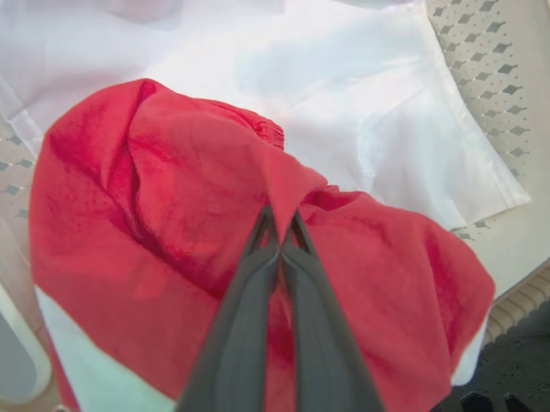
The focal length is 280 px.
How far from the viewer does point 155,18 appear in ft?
0.49

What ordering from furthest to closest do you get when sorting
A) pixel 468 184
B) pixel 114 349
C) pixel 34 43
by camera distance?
1. pixel 468 184
2. pixel 34 43
3. pixel 114 349

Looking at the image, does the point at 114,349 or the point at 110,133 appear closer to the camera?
the point at 114,349

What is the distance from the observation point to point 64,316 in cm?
9.9

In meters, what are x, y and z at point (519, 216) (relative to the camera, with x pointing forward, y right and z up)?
(0.152, 0.137, -0.006)

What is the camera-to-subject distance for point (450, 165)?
18.3 centimetres

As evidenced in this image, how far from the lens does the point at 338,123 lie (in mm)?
195

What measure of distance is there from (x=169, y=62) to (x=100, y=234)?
11.5 centimetres

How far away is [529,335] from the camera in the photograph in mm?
299

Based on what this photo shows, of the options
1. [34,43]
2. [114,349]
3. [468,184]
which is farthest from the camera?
[468,184]

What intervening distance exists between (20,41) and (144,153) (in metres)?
0.07

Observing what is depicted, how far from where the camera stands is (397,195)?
188 millimetres

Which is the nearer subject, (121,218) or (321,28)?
(121,218)

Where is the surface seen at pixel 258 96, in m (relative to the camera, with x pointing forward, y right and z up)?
(0.191, -0.011, 0.077)

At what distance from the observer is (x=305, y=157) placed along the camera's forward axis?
0.636 ft

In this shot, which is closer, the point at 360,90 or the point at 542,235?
the point at 542,235

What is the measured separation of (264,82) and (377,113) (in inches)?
3.21

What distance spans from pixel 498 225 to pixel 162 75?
0.22 metres

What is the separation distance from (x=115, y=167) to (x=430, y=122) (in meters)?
0.20

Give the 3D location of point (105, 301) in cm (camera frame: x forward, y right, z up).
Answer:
(10.0, -6.2, -3.5)

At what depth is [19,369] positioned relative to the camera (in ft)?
0.33

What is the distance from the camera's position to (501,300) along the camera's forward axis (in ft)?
0.40

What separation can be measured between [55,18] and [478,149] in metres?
0.25
